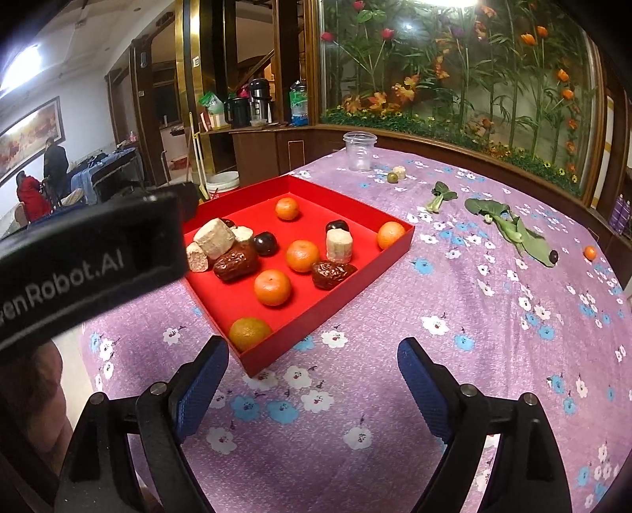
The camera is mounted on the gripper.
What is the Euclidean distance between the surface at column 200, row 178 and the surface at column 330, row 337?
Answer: Roughly 2.227 m.
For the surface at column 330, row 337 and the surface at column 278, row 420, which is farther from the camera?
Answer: The surface at column 330, row 337.
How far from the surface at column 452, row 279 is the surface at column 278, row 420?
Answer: Roughly 0.228 m.
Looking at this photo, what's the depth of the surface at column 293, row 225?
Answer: Roughly 0.323 m.
